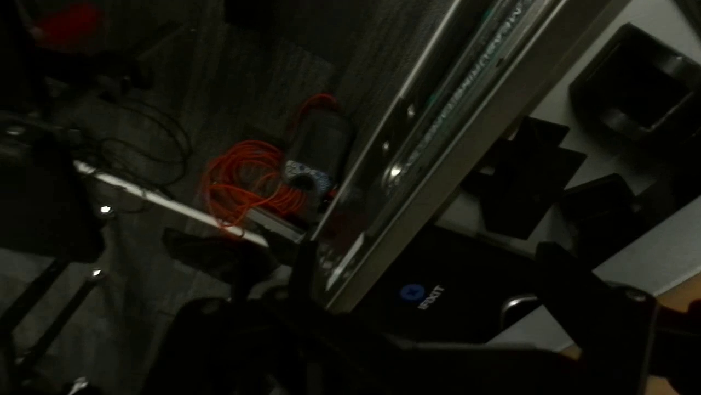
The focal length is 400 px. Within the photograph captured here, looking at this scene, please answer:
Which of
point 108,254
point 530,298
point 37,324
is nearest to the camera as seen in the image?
point 530,298

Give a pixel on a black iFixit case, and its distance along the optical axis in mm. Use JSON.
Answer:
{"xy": [460, 263], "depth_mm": 324}

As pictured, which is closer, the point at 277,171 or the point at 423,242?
the point at 423,242

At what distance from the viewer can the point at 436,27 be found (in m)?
1.03

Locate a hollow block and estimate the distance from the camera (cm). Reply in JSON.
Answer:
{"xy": [638, 82], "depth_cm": 21.3}

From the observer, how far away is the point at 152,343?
2.27 m

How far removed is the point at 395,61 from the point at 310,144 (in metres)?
0.35

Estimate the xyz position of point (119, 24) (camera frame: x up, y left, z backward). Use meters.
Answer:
(0.471, 0.625, -1.078)

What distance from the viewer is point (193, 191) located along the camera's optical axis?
1.48m

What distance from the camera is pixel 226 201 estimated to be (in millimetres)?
1464

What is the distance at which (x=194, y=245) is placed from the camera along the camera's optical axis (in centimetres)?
161.0

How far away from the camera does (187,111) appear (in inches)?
49.41

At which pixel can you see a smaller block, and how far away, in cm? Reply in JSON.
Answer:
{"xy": [602, 208], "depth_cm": 27.2}

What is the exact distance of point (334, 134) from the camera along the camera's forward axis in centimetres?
123.0

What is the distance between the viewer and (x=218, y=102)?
1.23 meters

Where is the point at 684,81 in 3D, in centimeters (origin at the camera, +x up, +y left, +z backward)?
(6.1, -17.2, -20.8)

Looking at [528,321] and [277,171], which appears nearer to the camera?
[528,321]

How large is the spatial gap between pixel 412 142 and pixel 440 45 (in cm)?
58.6

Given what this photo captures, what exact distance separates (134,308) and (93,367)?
898 millimetres

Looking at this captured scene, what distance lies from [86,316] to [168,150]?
4.440 feet
